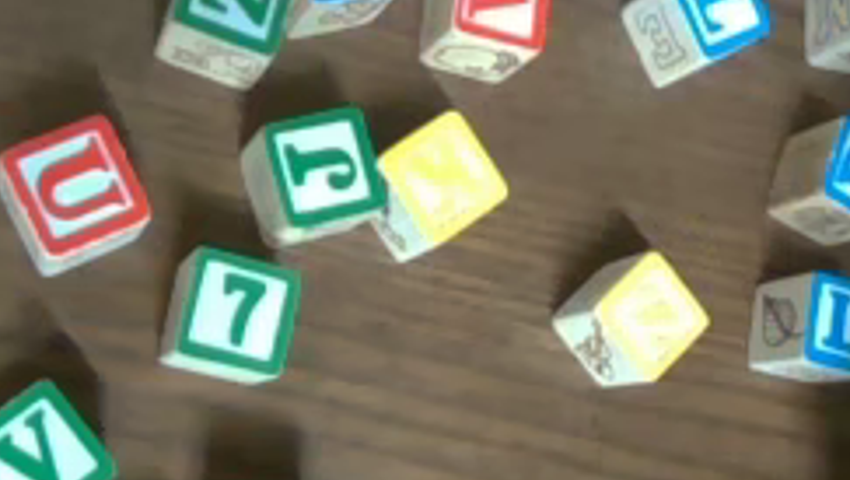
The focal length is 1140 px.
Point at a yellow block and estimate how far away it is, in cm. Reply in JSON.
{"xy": [652, 320], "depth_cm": 34.8}
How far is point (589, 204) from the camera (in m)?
0.378
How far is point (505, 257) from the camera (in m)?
0.366
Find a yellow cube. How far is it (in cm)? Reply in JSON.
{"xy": [442, 183], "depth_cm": 32.7}
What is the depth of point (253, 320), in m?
0.306
